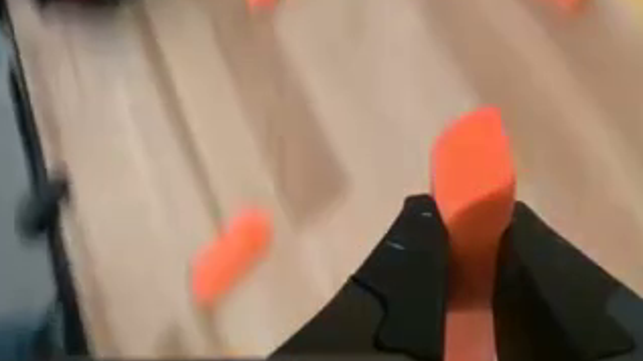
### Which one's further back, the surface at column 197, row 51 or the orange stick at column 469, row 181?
The surface at column 197, row 51, by depth.

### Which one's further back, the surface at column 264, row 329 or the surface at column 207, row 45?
The surface at column 207, row 45, by depth.

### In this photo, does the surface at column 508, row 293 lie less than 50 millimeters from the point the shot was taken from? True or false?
False.

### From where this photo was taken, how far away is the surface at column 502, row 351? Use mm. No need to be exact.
88 millimeters, roughly.

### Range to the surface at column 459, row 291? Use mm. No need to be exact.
It's roughly 95 millimeters from the lens.

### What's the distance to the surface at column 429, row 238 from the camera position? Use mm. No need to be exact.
It's roughly 88 millimeters from the lens.

